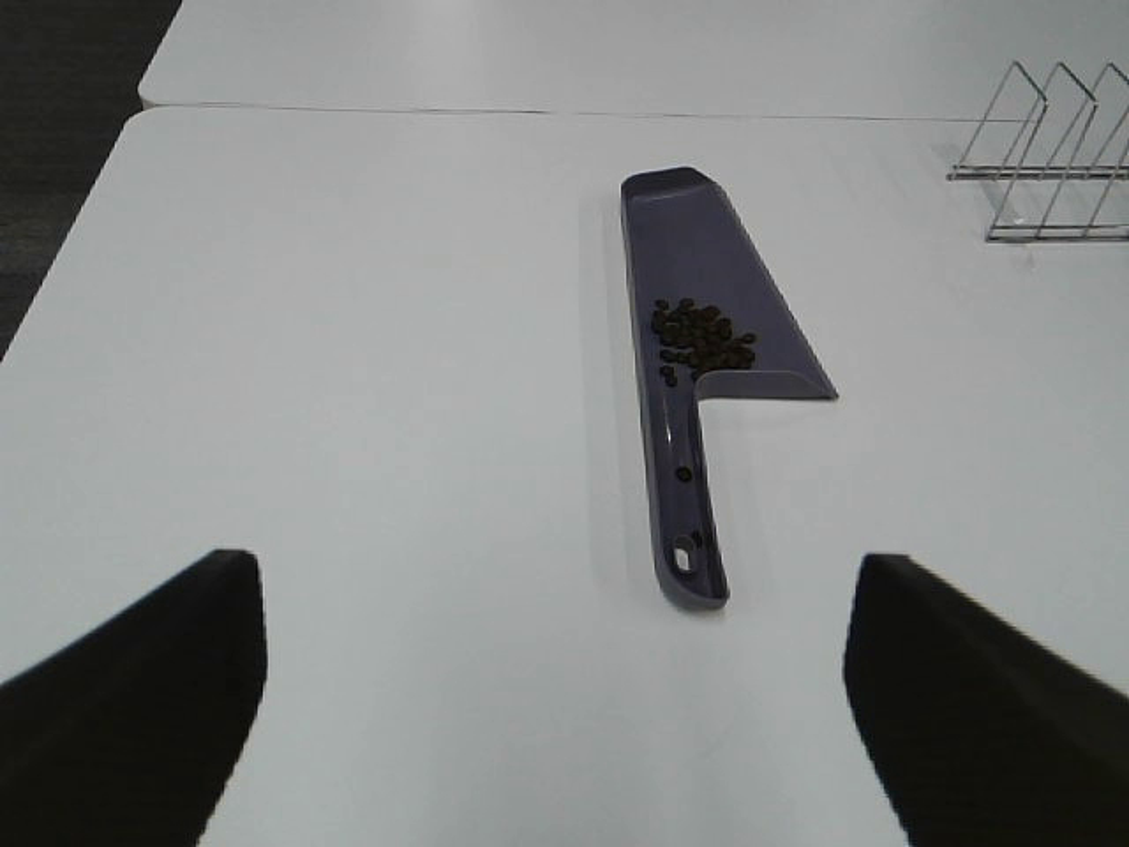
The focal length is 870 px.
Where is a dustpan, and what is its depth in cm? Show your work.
Position in the image: (697, 292)
Endpoints: (639, 394), (825, 377)
Size in the image = √((825 − 639)² + (394 − 377)²) = 187 px
Actual size ≈ 11.2 cm
Distance from the camera = focal length × actual size / size in the image = 870 × 11.2 / 187 = 52.1 cm
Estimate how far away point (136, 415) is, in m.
0.460
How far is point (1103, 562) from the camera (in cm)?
43.3
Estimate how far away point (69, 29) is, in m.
2.203
